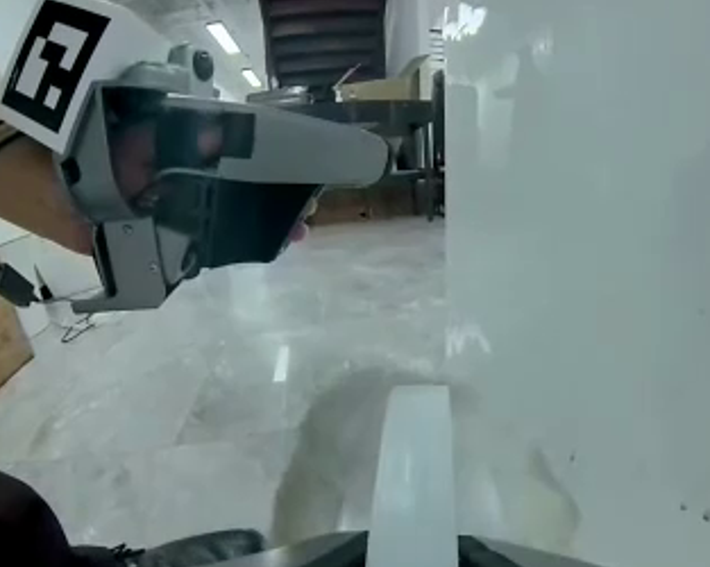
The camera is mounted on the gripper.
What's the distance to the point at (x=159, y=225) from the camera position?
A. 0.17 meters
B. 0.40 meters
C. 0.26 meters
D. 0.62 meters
A

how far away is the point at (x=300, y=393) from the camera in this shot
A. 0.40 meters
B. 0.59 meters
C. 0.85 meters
B

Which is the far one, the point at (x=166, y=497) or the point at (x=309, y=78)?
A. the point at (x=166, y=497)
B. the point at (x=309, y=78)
B

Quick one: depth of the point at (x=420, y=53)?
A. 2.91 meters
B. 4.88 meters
A

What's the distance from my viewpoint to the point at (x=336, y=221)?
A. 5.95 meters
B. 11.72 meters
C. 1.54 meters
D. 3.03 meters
D

